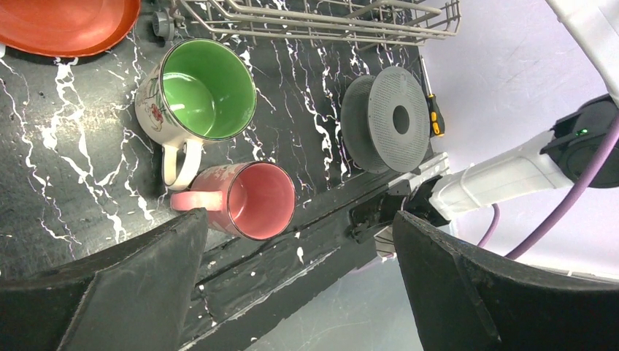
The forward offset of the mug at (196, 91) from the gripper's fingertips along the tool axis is 257 mm.
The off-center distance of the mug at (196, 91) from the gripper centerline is 133 mm left.
